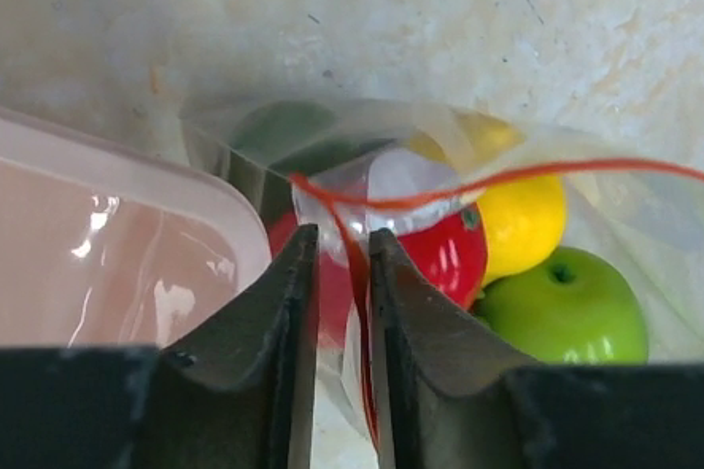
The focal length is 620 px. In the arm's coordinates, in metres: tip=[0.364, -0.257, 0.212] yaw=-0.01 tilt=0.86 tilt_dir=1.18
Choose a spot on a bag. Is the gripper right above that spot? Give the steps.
Bag: pixel (677, 266)
Where the gripper would land: (214, 175)
Offset right in the image ≈ 0.373 m
Offset up in the image ≈ -0.094 m
Image right, in the arm's axes = (cos(yaw), sin(yaw)) = (cos(-0.01), sin(-0.01)) = (1.000, -0.010)
Image up, in the arm's axes = (-sin(yaw), cos(yaw)) = (0.010, 1.000)
Move = offset right × image right + offset up × image up = 0.373 × (1.000, -0.010) + (-0.094) × (0.010, 1.000) = (0.372, -0.098) m
New position = tip + move = (0.364, -0.257) + (0.372, -0.098) = (0.736, -0.355) m
Distance to move = √(0.372² + (-0.098)²) = 0.385 m
Lined up (within 0.02 m)? 0.385 ≥ 0.02, so no
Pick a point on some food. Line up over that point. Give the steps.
Food: pixel (522, 212)
Where the gripper would land: (214, 175)
Offset right in the image ≈ 0.110 m
Offset up in the image ≈ -0.011 m
Image right, in the arm's axes = (cos(yaw), sin(yaw)) = (cos(-0.01), sin(-0.01)) = (1.000, -0.010)
Image up, in the arm's axes = (-sin(yaw), cos(yaw)) = (0.010, 1.000)
Move = offset right × image right + offset up × image up = 0.110 × (1.000, -0.010) + (-0.011) × (0.010, 1.000) = (0.110, -0.012) m
New position = tip + move = (0.364, -0.257) + (0.110, -0.012) = (0.474, -0.269) m
Distance to move = √(0.110² + (-0.012)²) = 0.111 m
Lined up before moving (within 0.02 m)? 0.111 ≥ 0.02, so no
